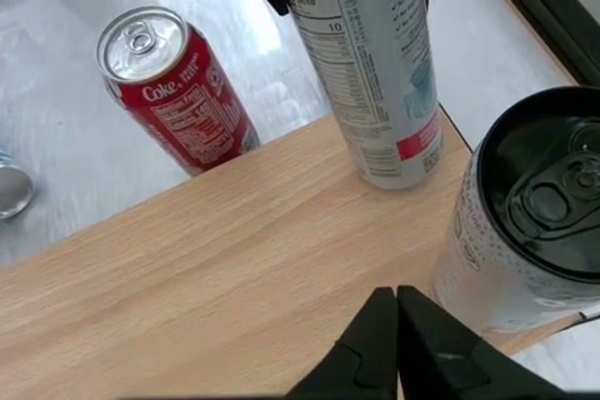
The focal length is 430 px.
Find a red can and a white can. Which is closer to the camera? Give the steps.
Red can: pixel (166, 80), depth ≈ 23.5 cm
White can: pixel (582, 203), depth ≈ 11.2 cm
Compare the depths: 11.2 < 23.5
Closer: white can
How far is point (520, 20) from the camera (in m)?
0.370
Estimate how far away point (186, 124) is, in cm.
26.3
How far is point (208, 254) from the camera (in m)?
0.276
